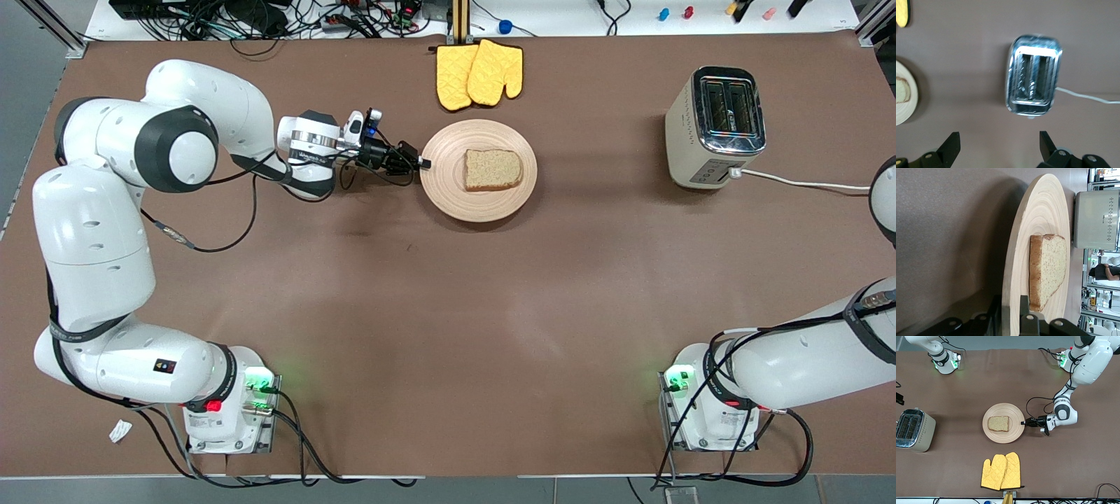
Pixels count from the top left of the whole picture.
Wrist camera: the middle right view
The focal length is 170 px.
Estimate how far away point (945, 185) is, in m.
0.13
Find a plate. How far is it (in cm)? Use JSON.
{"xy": [1031, 224], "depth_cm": 22.3}
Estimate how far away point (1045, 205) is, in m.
0.25
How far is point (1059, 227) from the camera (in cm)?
32.6
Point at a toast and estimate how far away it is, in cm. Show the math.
Pixel: (1049, 267)
Edges: (1046, 304), (1048, 234)
Size in pixels = √((1048 - 1046)² + (304 - 234)²) = 70 px
Physical size ≈ 10.5 cm
Depth = focal length · physical size / size in pixels = 170 · 10.5 / 70 = 25.5 cm
